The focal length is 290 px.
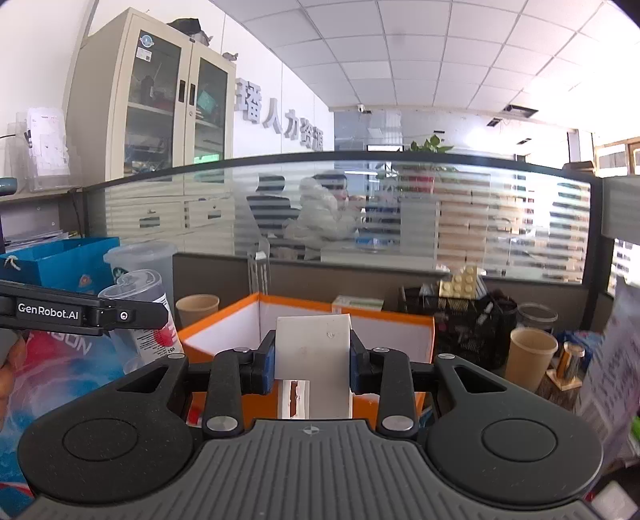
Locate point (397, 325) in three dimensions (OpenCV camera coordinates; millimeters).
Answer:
(122, 82, 394)

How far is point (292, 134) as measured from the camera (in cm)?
333.6

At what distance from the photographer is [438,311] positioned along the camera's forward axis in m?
0.42

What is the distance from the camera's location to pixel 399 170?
500 millimetres

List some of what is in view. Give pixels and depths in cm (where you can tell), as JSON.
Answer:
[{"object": "black mesh organiser", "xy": [460, 324]}, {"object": "blue bag", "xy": [59, 264], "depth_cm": 44.1}, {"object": "small bottle", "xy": [570, 364]}, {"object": "clear container", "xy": [148, 291]}, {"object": "white socket block", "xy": [314, 352], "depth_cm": 11.5}]

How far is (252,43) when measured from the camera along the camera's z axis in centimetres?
223.4

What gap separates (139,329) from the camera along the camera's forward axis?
0.17 m

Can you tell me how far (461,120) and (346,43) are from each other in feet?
9.40

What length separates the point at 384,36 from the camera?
7.117 feet

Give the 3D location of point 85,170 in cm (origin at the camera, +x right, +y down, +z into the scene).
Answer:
(-82.0, -35.0, 82.9)

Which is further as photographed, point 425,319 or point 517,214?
point 517,214

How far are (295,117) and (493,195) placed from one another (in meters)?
3.39

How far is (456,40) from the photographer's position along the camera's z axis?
6.421 ft

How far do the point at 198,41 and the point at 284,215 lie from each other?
126.2cm

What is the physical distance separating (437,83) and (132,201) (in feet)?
12.83

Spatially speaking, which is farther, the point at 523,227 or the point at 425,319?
the point at 523,227

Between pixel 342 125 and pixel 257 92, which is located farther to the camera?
pixel 342 125

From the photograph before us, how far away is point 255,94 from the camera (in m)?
2.36
